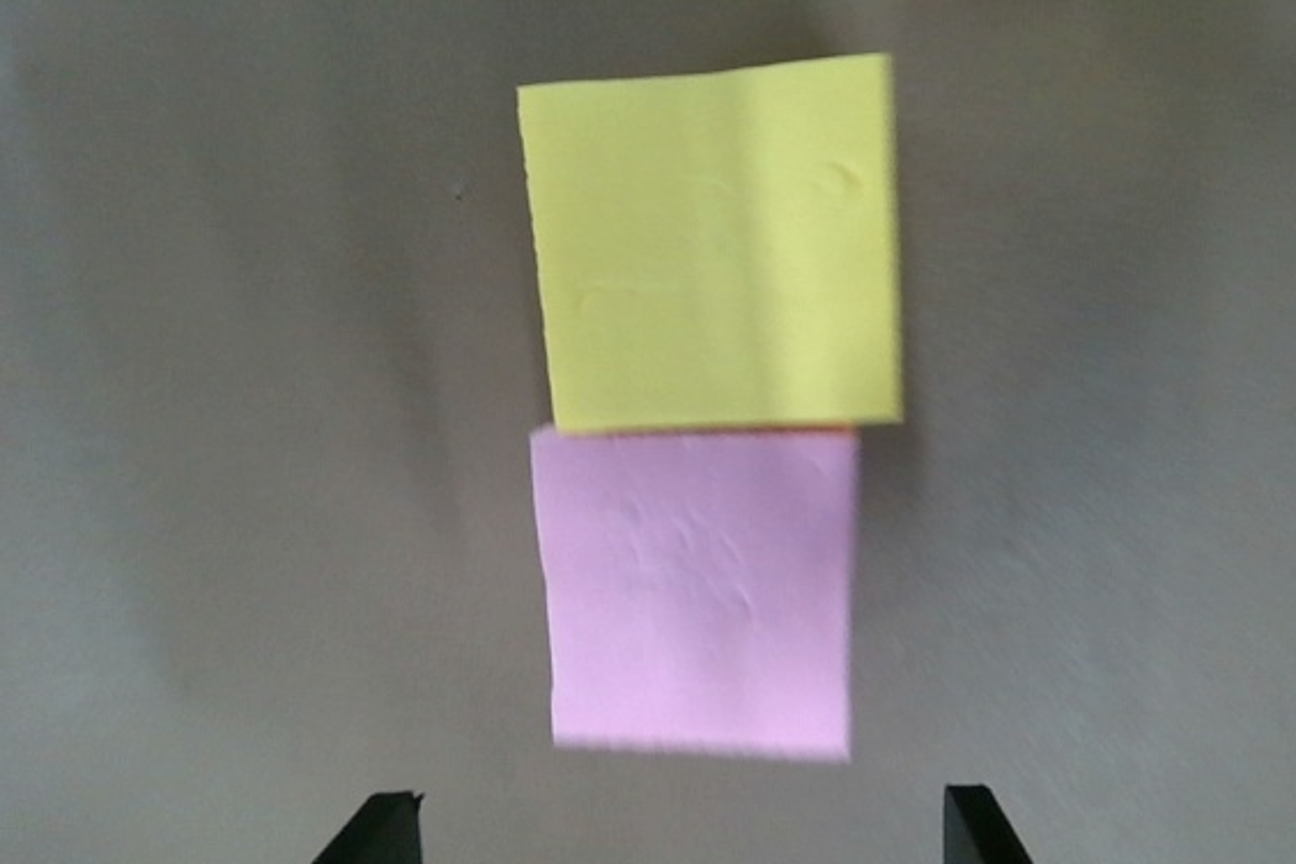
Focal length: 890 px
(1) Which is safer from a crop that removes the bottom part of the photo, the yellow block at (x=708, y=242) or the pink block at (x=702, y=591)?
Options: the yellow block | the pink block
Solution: the yellow block
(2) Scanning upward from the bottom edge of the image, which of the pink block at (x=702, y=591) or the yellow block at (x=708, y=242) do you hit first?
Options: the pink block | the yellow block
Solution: the pink block
